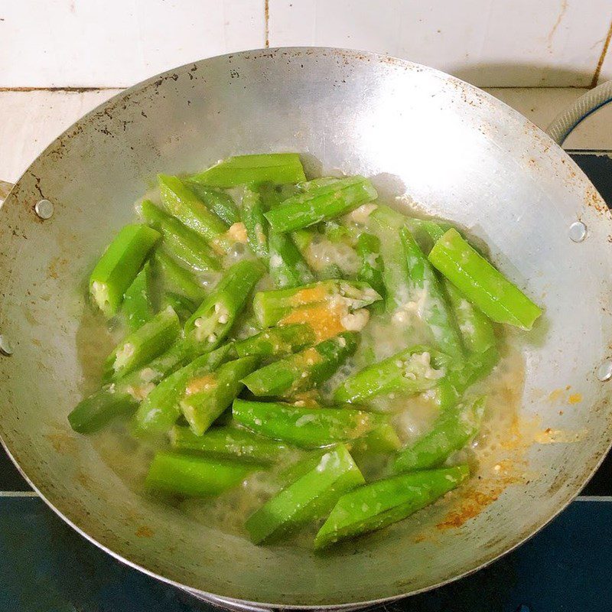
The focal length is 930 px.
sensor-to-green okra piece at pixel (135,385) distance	41.2 cm.
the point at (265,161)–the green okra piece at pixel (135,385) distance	13.6 cm.
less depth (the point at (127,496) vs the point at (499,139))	The point at (127,496).
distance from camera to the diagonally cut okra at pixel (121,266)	43.7 cm.
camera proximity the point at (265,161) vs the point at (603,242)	The point at (603,242).
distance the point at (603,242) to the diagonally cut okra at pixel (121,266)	21.9 cm.
